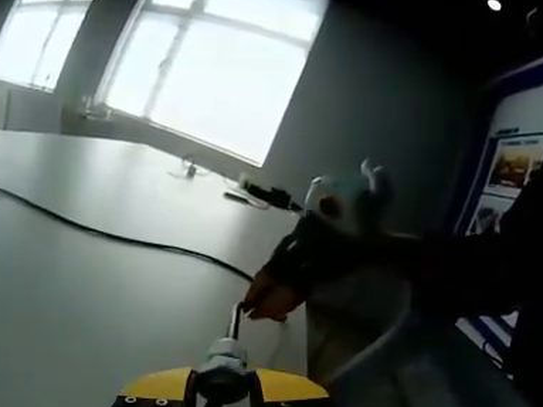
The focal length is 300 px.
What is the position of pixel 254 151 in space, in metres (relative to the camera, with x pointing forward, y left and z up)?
(2.508, 0.136, 0.443)

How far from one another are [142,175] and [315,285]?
2.893 feet

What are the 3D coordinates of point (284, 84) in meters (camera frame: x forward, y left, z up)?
(2.409, -0.134, 1.008)

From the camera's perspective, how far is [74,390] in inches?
6.48

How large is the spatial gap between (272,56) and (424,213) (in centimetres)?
181.3

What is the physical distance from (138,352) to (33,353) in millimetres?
107

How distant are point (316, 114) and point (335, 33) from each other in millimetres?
761

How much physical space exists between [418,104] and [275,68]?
4.032 feet

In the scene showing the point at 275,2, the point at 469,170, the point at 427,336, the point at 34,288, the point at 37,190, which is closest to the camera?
the point at 34,288

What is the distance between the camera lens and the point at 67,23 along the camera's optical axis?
2.558 metres

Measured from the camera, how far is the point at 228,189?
149.0 centimetres

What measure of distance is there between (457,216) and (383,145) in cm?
80.0

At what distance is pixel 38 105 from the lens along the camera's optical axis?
1398mm

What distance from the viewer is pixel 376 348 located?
1.034ft

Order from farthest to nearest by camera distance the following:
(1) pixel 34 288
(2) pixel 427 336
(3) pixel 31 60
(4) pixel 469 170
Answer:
(3) pixel 31 60 > (4) pixel 469 170 > (2) pixel 427 336 > (1) pixel 34 288

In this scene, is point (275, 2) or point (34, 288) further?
point (275, 2)

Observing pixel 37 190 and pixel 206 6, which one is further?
pixel 206 6

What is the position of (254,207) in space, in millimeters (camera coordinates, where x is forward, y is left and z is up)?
(1337, 75, -19)

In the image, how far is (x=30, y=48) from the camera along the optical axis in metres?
2.624

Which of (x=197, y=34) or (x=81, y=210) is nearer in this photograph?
(x=81, y=210)

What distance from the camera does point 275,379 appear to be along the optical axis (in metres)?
0.095

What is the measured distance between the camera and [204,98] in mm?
2518

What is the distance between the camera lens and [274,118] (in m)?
2.450
